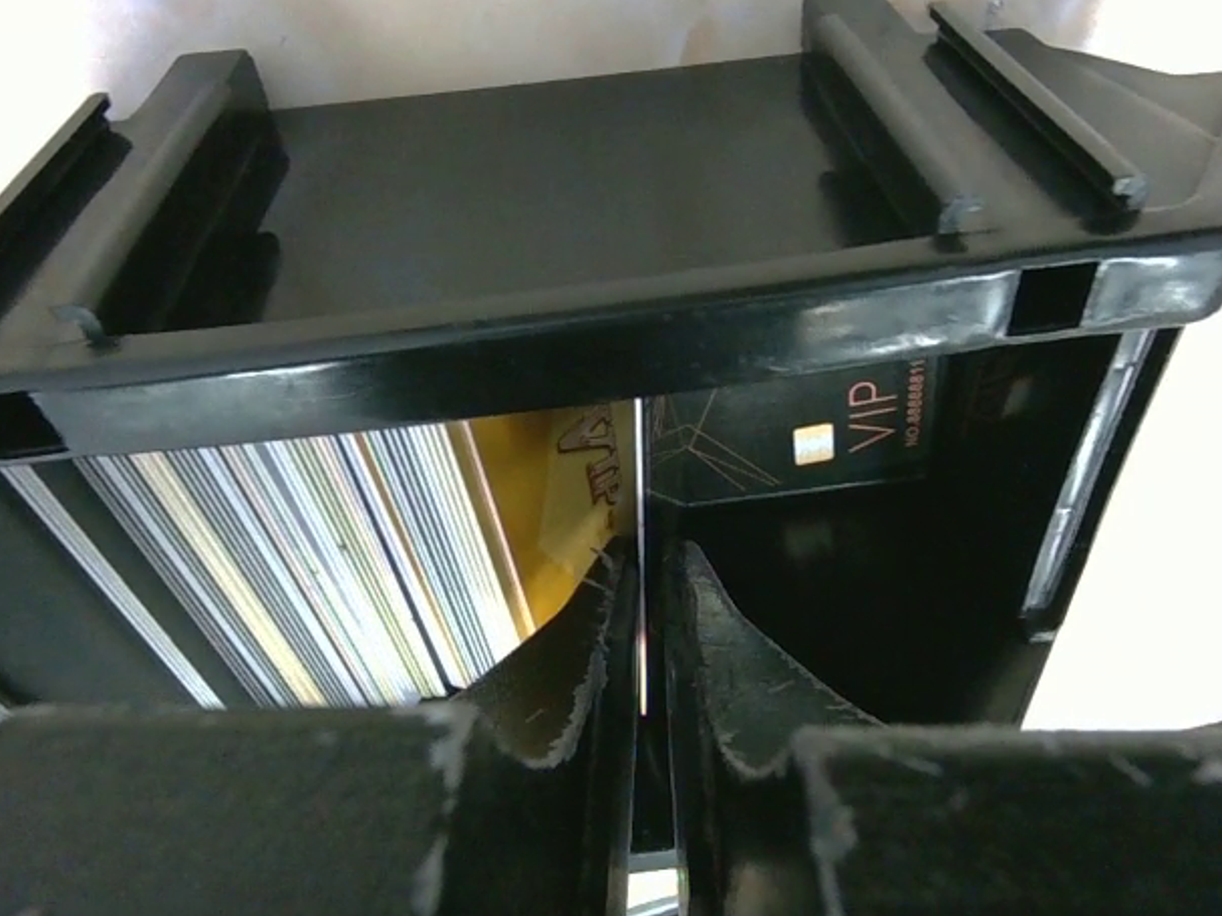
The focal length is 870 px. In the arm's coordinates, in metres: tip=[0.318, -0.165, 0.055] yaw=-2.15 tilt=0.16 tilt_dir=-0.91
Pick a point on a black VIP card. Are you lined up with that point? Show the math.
Black VIP card: pixel (830, 429)
Where the gripper would land: (650, 529)
Gap right in the image ≈ 0.041 m
Gap up in the image ≈ -0.006 m (measured in the arm's xy plane; from this camera angle, the point appears above the landing spot)
Image right, in the arm's axes = (cos(yaw), sin(yaw)) = (cos(-2.15), sin(-2.15)) = (-0.547, -0.837)
Image up, in the arm's axes = (-sin(yaw), cos(yaw)) = (0.837, -0.547)
Move = gap right · image right + gap up · image up = 0.041 · (-0.547, -0.837) + (-0.006) · (0.837, -0.547) = (-0.027, -0.031) m
Goal = tip + move = (0.318, -0.165) + (-0.027, -0.031) = (0.291, -0.196) m
Distance to move = √((-0.027)² + (-0.031)²) = 0.041 m
Lined up (within 0.02 m)? 0.041 ≥ 0.02, so no
